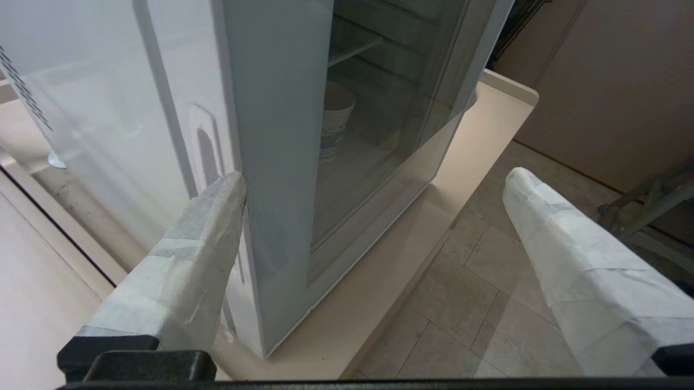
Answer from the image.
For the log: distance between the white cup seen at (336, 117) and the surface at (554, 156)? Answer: 2123 millimeters
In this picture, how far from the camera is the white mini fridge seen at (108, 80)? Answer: 193 millimeters
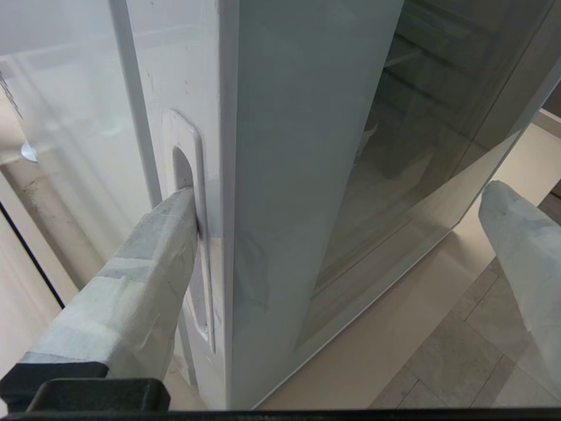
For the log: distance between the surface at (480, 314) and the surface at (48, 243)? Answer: 1527 millimeters
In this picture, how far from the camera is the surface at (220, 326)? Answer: 171 millimeters
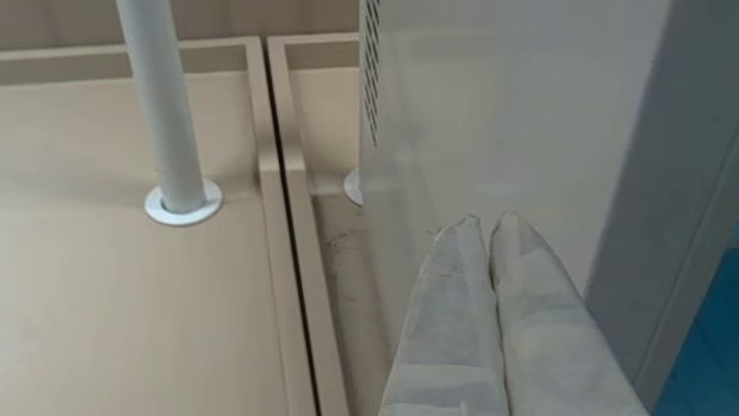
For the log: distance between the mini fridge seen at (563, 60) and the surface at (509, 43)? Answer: 34 millimeters
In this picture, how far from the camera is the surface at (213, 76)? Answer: 760 millimeters
